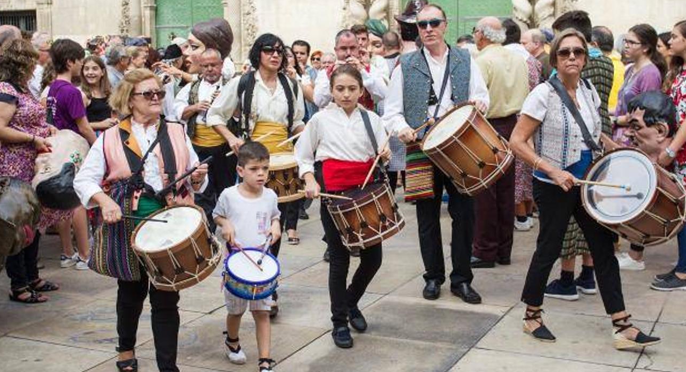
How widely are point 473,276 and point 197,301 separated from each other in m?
2.13

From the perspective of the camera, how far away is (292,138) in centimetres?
673

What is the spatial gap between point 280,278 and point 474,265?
1689 millimetres

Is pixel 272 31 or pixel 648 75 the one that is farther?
pixel 272 31

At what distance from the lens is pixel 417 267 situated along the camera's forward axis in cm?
808

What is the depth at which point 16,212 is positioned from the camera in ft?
20.6

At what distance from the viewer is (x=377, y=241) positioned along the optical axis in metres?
5.72

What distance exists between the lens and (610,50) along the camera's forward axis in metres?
9.59

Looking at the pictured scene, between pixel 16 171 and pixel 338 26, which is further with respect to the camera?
pixel 338 26

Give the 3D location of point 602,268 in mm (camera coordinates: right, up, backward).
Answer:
(1638, -521, -5804)

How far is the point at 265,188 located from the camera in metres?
5.70

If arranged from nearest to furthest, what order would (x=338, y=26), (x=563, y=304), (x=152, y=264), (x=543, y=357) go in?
(x=152, y=264)
(x=543, y=357)
(x=563, y=304)
(x=338, y=26)

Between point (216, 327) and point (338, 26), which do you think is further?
point (338, 26)

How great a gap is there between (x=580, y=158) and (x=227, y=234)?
231cm

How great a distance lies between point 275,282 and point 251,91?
2123 millimetres

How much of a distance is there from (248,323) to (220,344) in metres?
0.49

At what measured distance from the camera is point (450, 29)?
18.2 meters

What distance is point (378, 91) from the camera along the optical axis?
7.70 meters

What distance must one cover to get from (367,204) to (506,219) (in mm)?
2763

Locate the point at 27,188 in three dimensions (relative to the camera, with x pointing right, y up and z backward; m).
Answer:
(-2.23, -0.02, -6.49)

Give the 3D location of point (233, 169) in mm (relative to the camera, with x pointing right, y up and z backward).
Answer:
(-952, 139, -7977)

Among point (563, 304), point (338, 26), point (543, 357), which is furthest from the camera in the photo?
point (338, 26)

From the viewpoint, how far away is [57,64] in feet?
26.7
